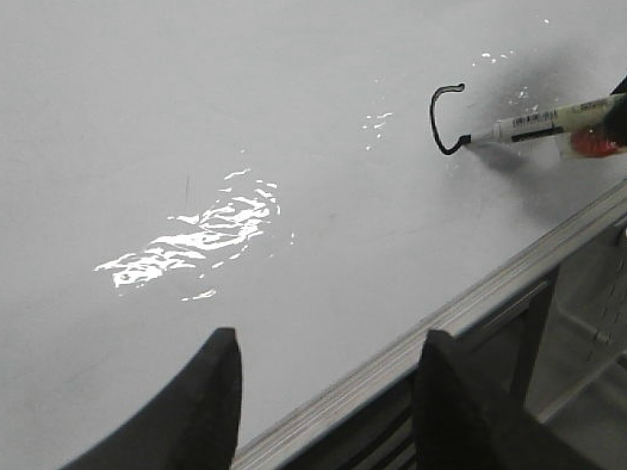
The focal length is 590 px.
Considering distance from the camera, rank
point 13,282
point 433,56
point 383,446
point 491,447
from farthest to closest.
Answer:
point 383,446 → point 433,56 → point 13,282 → point 491,447

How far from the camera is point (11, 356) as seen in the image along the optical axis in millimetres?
256

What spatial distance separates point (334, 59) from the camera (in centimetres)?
31.8

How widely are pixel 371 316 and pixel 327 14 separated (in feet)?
0.549

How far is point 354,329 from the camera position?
0.323 meters

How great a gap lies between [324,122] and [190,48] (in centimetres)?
7.9

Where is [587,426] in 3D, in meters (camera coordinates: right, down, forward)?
(0.522, 0.364, 1.138)

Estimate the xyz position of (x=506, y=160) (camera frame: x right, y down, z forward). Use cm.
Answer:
(12.1, -4.7, 36.4)

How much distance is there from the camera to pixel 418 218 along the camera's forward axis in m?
0.340

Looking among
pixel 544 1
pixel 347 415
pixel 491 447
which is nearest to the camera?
pixel 491 447

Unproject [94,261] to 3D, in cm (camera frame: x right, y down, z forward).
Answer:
(-9.8, 1.2, 26.8)

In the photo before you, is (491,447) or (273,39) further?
(273,39)

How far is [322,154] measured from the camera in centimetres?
31.5

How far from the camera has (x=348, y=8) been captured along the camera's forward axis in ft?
1.053

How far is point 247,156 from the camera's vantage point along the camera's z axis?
0.297 m

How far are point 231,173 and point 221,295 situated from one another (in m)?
0.060

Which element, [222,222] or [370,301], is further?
[370,301]

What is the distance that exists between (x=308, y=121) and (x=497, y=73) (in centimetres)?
13.5

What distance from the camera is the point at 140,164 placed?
27.5 cm

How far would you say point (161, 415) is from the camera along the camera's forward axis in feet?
0.267

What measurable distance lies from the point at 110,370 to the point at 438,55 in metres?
0.247

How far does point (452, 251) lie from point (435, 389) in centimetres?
25.9
